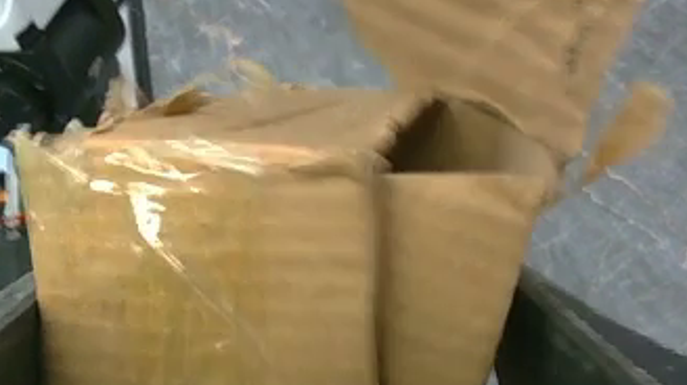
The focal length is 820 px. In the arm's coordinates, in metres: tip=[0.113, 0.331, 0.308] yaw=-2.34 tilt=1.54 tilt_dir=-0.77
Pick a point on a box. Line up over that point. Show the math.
Box: pixel (281, 264)
Spot straight below the gripper: (283, 281)
Error right in the image ~ 0.003 m
Error up in the image ~ -0.018 m (as if seen from straight overhead; perspective puts the point's pixel above the landing spot)
Image right, in the arm's axes = (cos(yaw), sin(yaw)) = (cos(-2.34), sin(-2.34)) = (-0.696, -0.718)
Image up, in the arm's axes = (-sin(yaw), cos(yaw)) = (0.718, -0.696)
Move = error right * image right + error up * image up = 0.003 * (-0.696, -0.718) + (-0.018) * (0.718, -0.696) = (-0.015, 0.010) m
New position = tip + move = (0.113, 0.331) + (-0.015, 0.010) = (0.098, 0.341) m
Distance to move = sqrt((-0.015)**2 + 0.010**2) = 0.018 m
Lined up before the move (within 0.02 m)? 0.018 < 0.02, so yes
